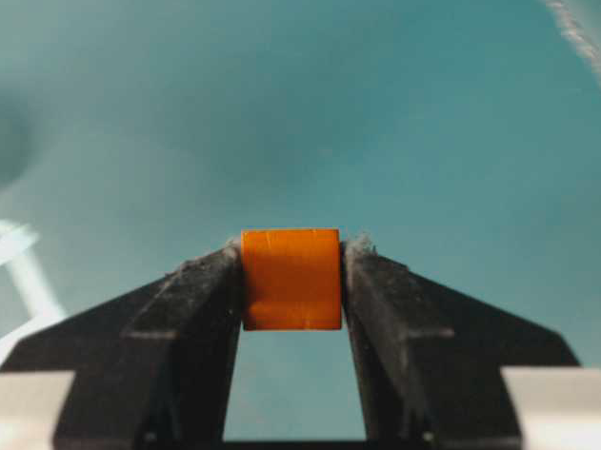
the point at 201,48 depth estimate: 32.6 cm
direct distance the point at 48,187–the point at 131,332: 26.2 cm
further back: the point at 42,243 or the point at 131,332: the point at 42,243
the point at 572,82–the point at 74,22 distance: 25.9 cm
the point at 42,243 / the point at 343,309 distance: 23.2 cm
